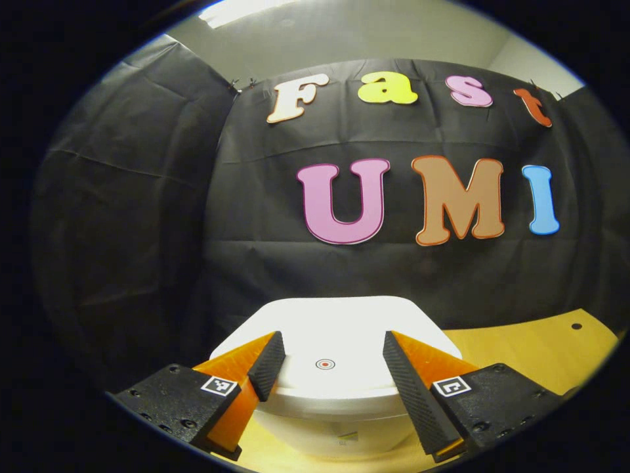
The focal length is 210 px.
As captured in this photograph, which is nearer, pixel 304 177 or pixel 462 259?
pixel 462 259

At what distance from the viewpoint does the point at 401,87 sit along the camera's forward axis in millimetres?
524

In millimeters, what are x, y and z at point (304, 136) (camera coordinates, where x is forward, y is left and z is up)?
(647, 44, 392)

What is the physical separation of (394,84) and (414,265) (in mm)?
749

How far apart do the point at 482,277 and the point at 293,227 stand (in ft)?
2.109

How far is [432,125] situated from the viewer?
0.499m

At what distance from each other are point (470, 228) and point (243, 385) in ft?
2.143

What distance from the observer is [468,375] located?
0.180 feet

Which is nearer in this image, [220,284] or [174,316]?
[174,316]

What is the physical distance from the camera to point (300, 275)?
0.672 metres

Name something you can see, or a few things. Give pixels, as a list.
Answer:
- rounded lid (337, 328)

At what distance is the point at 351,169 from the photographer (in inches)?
23.22

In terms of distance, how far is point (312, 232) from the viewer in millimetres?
647

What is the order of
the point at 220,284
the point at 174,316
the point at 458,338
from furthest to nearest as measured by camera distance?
1. the point at 220,284
2. the point at 174,316
3. the point at 458,338

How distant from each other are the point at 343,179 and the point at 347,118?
0.261 metres

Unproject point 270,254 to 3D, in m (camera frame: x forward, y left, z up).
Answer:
(0.699, 0.153, -0.070)

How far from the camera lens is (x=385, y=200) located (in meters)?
0.563

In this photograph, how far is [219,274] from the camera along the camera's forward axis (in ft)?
2.530
